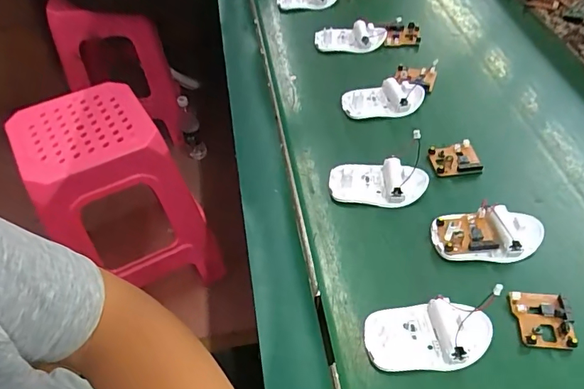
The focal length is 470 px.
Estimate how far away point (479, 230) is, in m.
0.42
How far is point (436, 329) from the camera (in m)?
0.36
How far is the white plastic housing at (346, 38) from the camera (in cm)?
65.4
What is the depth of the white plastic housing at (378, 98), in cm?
56.7
